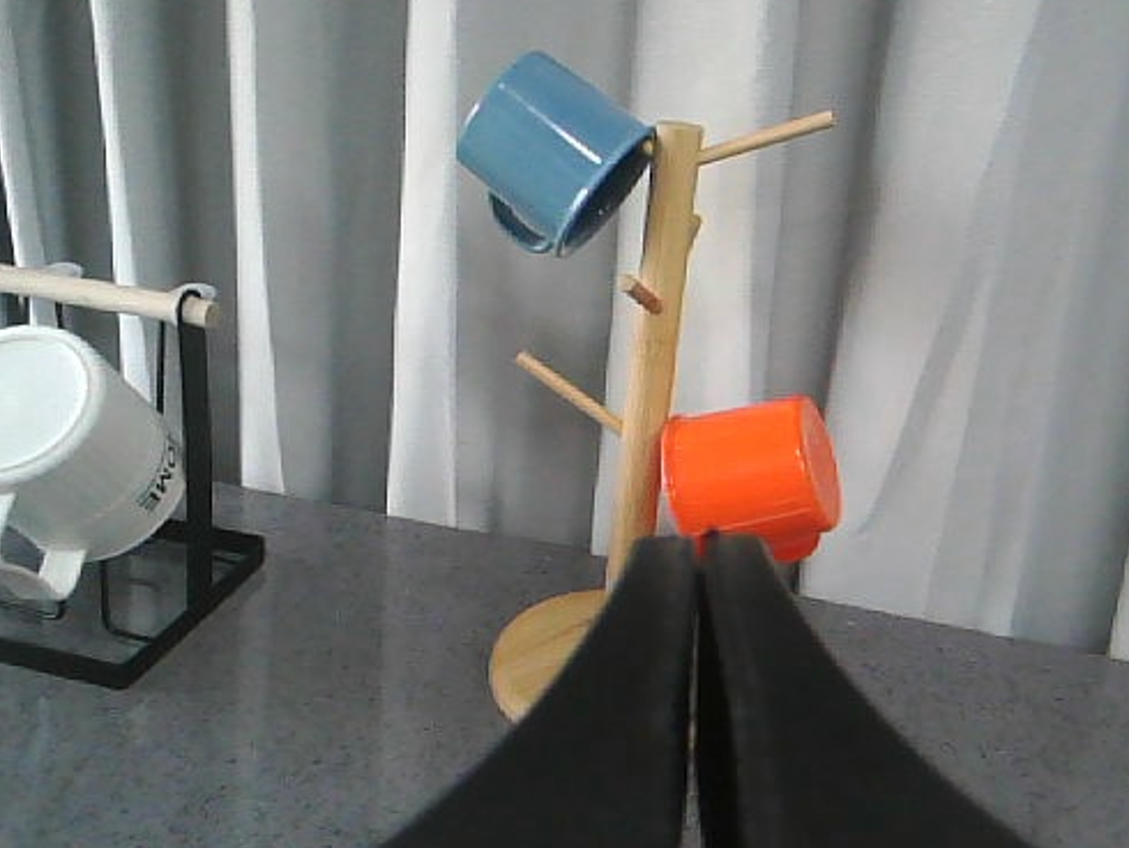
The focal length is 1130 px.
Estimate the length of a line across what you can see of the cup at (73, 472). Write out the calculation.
Real size ≈ 12.0 cm
Edges: (73, 337), (73, 586)
Size in pixels = 586 - 337 = 249 px
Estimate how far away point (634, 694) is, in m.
0.08
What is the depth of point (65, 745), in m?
0.51
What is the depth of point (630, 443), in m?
0.56
